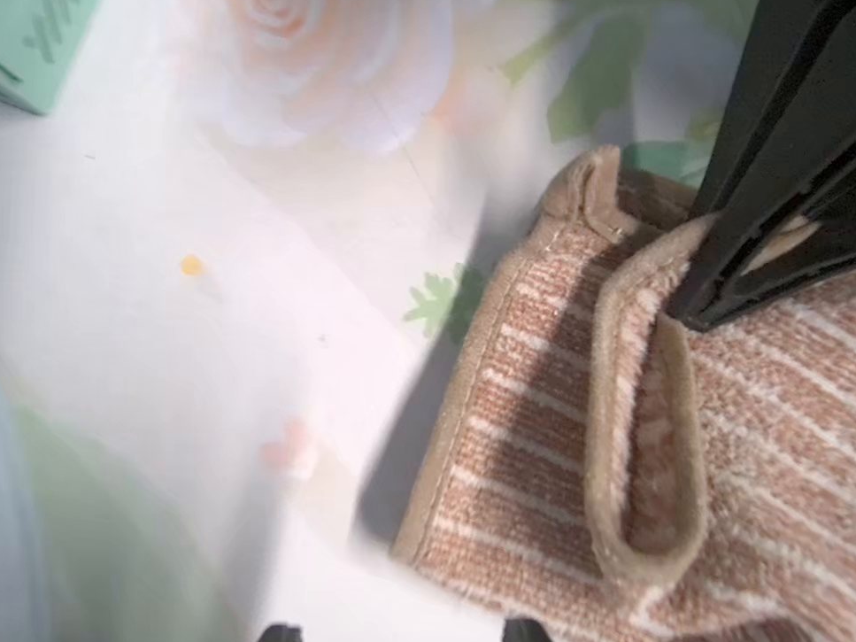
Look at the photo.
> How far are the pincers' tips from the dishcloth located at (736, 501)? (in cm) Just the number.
8.8
